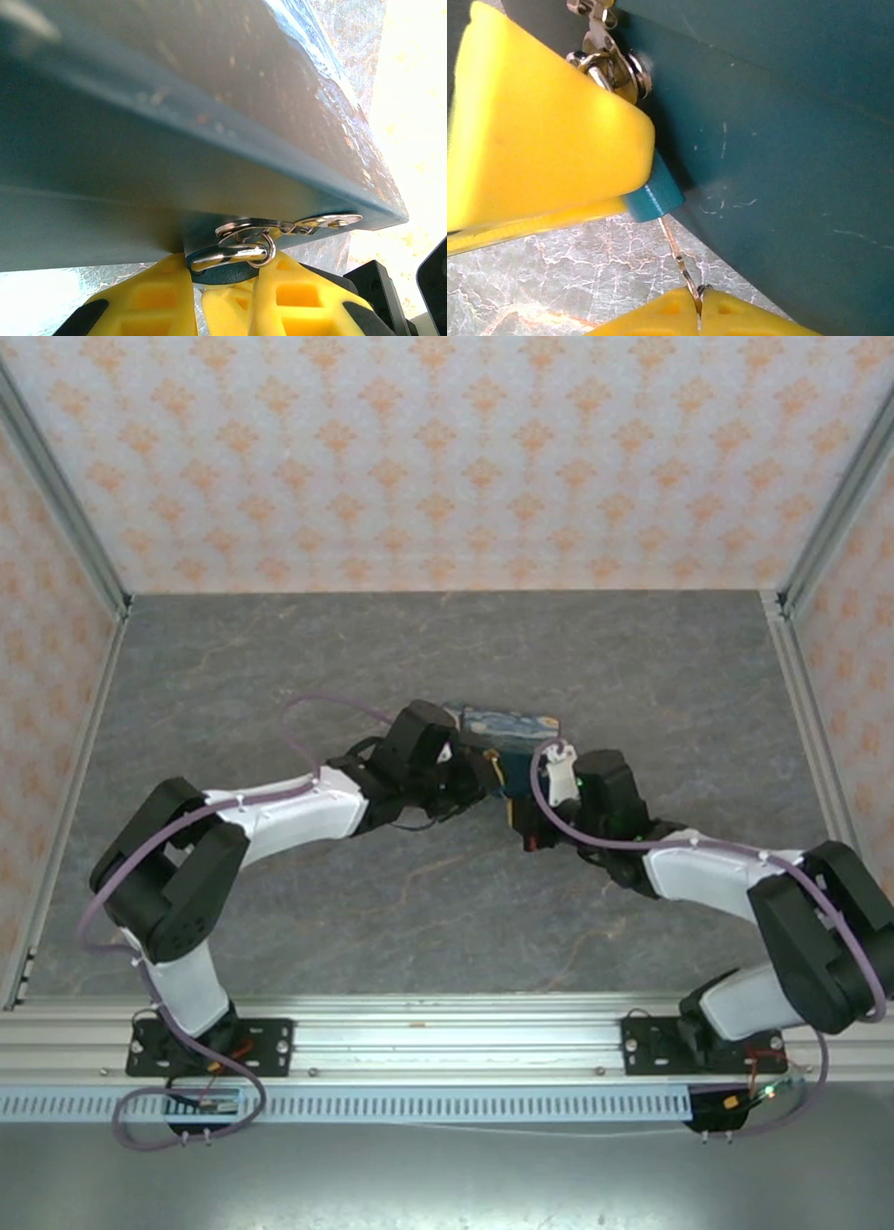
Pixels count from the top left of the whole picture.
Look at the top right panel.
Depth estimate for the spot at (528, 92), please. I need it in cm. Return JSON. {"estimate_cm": 5.9}
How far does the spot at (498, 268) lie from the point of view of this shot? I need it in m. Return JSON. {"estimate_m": 0.236}
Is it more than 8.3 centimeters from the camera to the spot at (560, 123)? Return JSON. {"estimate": false}
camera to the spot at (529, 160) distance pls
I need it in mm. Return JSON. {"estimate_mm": 59}
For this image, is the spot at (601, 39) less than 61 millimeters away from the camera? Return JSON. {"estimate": false}
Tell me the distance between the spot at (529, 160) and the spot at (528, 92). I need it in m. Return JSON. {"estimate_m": 0.010}
